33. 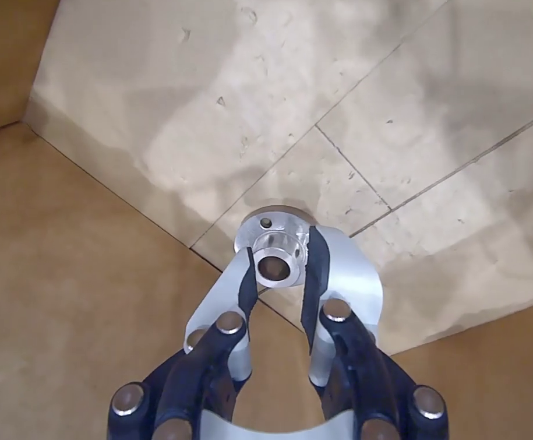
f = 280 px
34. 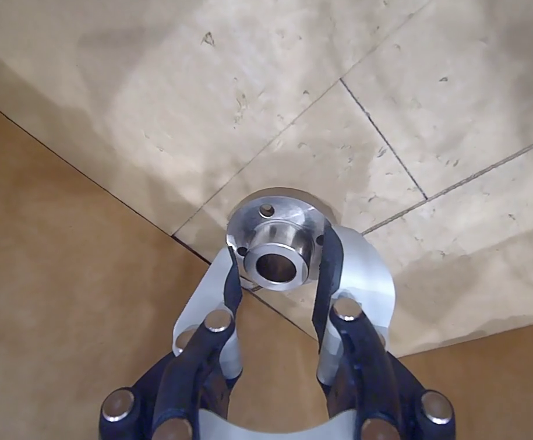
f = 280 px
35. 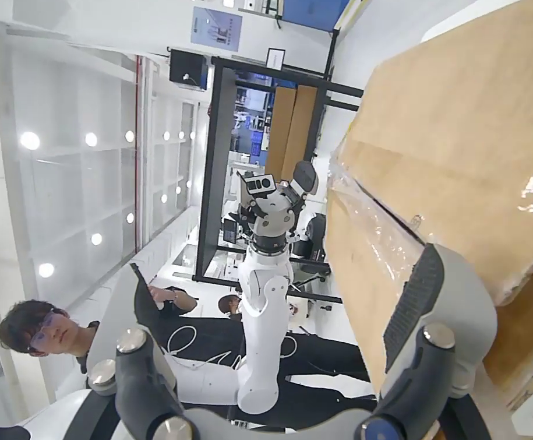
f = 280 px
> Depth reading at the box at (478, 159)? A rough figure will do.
121 millimetres.
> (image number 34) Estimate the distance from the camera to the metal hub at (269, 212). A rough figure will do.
Roughly 125 millimetres.
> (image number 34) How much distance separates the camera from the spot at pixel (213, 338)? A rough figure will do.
80 millimetres, roughly.
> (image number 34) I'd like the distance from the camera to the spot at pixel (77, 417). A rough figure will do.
100 millimetres, roughly.
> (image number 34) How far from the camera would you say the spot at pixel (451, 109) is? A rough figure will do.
Around 93 millimetres.
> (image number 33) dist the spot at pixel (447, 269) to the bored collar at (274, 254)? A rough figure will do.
That's roughly 108 millimetres.
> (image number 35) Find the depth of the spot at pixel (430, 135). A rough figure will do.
The camera is 167 millimetres from the spot at pixel (430, 135).
